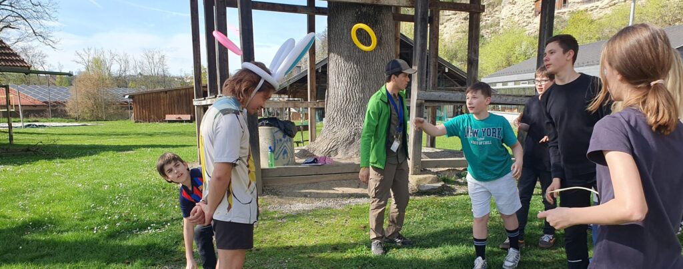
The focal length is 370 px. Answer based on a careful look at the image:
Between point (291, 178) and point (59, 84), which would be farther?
point (59, 84)

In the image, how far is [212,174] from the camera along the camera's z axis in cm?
203

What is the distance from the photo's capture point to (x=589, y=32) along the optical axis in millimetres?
54625

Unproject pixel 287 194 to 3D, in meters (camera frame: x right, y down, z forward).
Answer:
(-0.82, 0.92, 5.65)

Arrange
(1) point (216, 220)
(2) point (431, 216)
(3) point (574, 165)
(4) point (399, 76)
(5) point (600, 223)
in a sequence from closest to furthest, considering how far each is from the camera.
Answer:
(5) point (600, 223)
(1) point (216, 220)
(3) point (574, 165)
(4) point (399, 76)
(2) point (431, 216)

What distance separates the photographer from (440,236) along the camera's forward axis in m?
3.98

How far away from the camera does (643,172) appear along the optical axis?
1251 millimetres

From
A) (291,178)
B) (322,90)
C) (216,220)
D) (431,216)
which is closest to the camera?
(216,220)

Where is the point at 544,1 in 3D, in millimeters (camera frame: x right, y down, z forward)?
(3541, -2320, 6469)

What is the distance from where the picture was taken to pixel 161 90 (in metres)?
35.2

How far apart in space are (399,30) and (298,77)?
5.69 m

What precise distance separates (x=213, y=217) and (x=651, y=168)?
2.02 m

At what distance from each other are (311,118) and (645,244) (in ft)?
25.4

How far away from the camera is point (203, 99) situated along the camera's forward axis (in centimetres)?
648

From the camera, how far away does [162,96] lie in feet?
117

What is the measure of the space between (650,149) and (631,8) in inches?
1031

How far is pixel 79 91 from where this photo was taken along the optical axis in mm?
38469

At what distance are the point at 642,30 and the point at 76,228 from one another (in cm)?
550

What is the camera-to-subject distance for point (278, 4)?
7320 millimetres

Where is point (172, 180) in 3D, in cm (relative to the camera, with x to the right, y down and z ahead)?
(-127, 35, 279)

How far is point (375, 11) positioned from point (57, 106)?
51032 millimetres

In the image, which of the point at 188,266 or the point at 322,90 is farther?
the point at 322,90

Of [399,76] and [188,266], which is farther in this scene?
[399,76]
